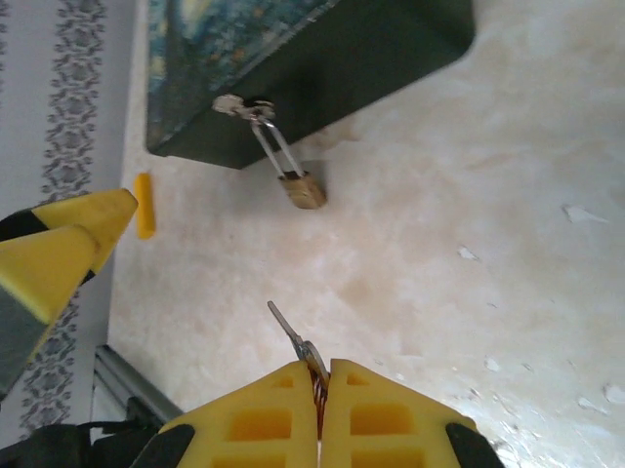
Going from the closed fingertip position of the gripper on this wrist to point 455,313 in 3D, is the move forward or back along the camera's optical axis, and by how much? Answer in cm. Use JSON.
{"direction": "forward", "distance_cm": 10.4}

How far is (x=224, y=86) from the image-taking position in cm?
22.1

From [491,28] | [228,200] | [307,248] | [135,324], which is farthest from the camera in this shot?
[135,324]

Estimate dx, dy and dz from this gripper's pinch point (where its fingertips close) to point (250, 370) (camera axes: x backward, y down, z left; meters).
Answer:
(-0.237, 0.079, 0.054)

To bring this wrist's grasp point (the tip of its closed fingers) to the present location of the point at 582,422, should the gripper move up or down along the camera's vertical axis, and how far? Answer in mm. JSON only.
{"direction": "down", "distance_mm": 40}

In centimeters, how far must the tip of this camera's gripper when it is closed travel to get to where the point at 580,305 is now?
12.8

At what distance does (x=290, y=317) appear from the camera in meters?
0.296

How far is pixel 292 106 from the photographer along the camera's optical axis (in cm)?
24.5

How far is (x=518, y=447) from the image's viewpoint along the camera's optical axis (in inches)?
6.73

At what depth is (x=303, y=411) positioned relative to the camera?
0.222ft

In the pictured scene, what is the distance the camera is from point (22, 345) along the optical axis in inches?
5.91

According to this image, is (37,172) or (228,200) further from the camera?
(37,172)

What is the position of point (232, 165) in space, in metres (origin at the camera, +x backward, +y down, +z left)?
(-0.348, -0.066, 0.072)

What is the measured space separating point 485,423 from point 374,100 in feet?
0.629

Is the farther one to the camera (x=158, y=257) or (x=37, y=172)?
(x=37, y=172)

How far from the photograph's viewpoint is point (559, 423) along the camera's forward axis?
0.160 m

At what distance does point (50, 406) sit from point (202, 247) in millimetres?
494

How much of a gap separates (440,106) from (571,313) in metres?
0.123

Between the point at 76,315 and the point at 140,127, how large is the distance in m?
0.351

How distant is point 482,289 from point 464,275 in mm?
12

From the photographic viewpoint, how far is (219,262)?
38.3cm

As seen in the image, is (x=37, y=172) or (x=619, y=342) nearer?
(x=619, y=342)

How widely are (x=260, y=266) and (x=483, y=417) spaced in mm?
204

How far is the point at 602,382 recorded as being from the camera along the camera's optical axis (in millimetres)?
150

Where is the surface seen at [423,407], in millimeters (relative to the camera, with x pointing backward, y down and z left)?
(-69, 31, -20)

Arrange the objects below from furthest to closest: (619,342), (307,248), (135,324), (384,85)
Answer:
(135,324)
(307,248)
(384,85)
(619,342)

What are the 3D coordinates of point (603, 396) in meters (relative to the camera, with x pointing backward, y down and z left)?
(-0.150, 0.062, -0.114)
